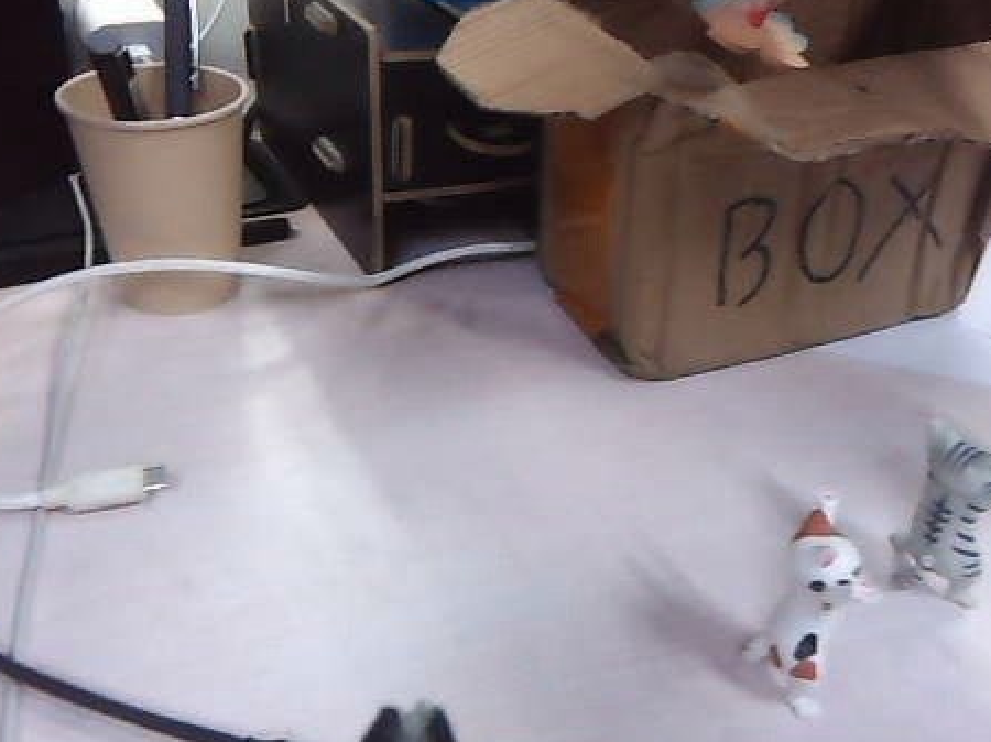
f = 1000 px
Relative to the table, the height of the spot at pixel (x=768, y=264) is 4.8 centimeters.
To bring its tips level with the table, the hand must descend 15.1 centimeters.
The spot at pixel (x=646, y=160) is 10.0 centimeters above the table.
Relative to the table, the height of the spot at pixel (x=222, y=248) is 2.8 centimeters.
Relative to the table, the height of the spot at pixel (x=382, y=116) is 8.3 centimeters.
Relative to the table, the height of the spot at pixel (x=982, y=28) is 12.7 centimeters.
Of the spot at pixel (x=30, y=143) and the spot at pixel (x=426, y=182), the spot at pixel (x=30, y=143) is higher.
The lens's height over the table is 23.4 centimeters.
